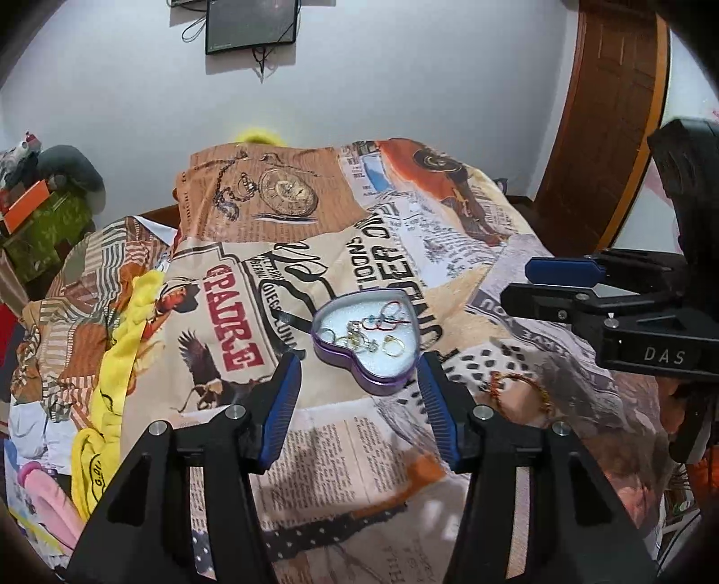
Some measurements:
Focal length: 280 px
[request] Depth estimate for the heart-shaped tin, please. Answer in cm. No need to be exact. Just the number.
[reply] 25
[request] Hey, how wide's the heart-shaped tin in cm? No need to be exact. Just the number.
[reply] 10
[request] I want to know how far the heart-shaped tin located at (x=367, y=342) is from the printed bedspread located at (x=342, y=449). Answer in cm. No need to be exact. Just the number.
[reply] 10
